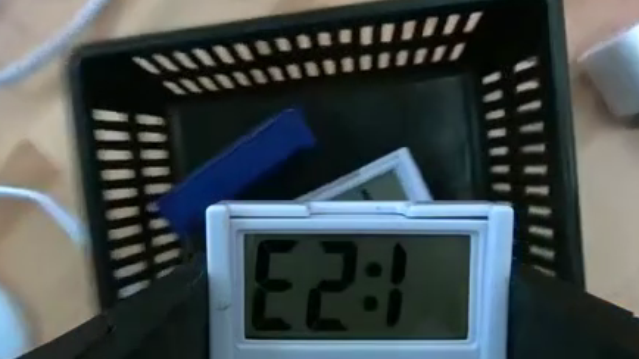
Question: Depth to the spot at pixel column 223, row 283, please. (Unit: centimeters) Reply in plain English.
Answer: The camera is separated from the spot at pixel column 223, row 283 by 9.1 cm.

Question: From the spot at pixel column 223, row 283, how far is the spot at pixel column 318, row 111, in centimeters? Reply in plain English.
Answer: The spot at pixel column 223, row 283 and the spot at pixel column 318, row 111 are 16.0 cm apart.

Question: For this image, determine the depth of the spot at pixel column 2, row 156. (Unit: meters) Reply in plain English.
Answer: The z-distance from the camera to the spot at pixel column 2, row 156 is 0.258 m.

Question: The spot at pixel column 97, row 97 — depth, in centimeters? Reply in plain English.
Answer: The camera sees the spot at pixel column 97, row 97 at a depth of 18.8 cm.

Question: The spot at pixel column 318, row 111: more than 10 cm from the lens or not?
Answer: Yes.

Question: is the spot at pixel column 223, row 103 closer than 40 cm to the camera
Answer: Yes.

